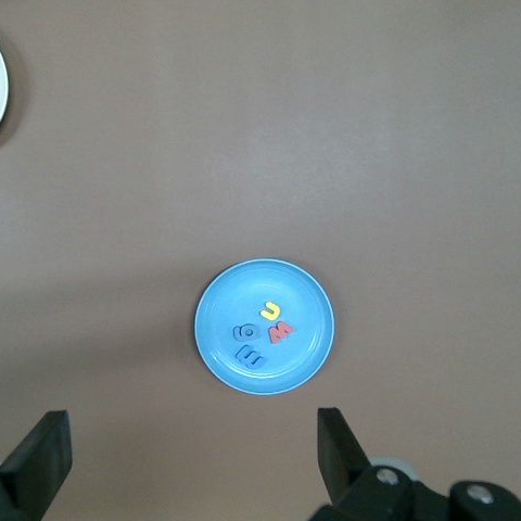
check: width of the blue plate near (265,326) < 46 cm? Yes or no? yes
